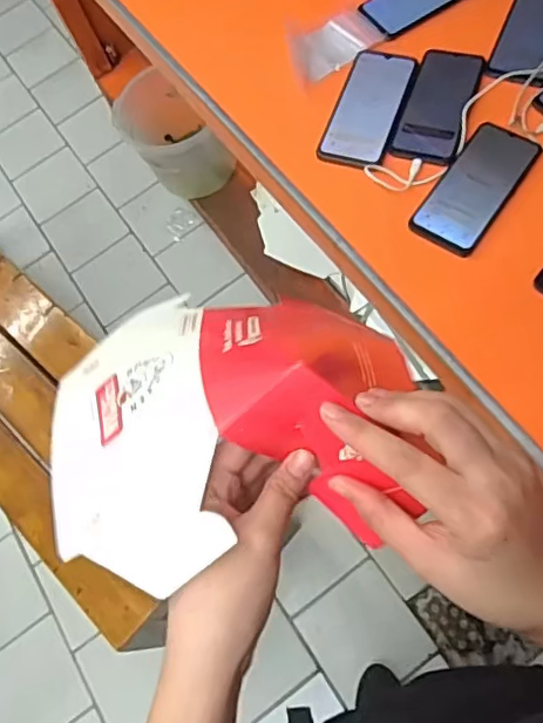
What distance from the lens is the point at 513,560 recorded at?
311mm

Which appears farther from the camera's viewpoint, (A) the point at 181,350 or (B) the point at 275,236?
(B) the point at 275,236

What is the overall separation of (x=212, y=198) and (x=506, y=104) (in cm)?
85.9

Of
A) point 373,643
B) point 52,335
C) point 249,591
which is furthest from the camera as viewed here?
point 373,643

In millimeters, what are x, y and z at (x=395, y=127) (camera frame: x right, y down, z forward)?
(145, -274, 746)

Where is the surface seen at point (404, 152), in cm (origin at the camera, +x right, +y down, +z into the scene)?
(15.2, -24.0, 73.6)

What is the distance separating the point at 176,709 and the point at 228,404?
143 millimetres

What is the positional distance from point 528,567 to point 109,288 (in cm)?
149.8

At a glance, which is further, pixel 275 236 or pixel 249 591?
pixel 275 236

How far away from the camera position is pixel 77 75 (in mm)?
1863

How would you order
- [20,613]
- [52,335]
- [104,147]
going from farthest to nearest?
1. [104,147]
2. [20,613]
3. [52,335]

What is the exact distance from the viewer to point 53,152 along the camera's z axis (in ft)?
5.98

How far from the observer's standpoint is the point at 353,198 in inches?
28.44

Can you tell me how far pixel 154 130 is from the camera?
1.54 m

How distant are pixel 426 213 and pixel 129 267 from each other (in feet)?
3.77

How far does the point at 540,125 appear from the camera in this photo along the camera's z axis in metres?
0.72

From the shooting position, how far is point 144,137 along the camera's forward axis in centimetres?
155.1

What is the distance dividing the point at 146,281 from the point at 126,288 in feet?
0.18

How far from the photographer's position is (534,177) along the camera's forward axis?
70.1 centimetres

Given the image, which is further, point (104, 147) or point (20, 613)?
point (104, 147)

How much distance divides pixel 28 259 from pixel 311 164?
3.875 ft

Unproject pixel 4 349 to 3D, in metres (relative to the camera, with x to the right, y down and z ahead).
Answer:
(-0.468, -0.022, 1.144)

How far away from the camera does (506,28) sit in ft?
2.54
